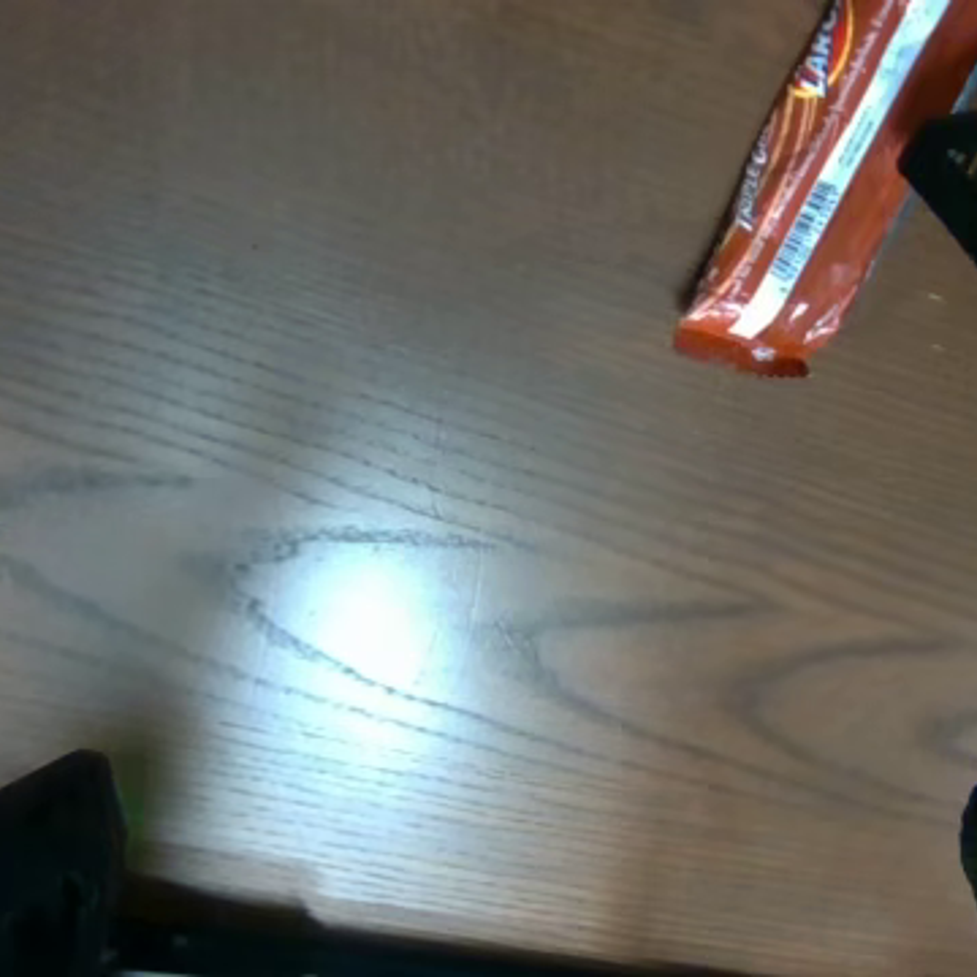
### how much to nudge the hand left or right for the packet at [894, 55]
Answer in centimetres.
right 10.2

### Looking down the gripper's axis, how far ahead of the tips is the packet at [894, 55] in centimetres? Just the number.
21.0

### Up or down in the image to point at the packet at [894, 55]?
up

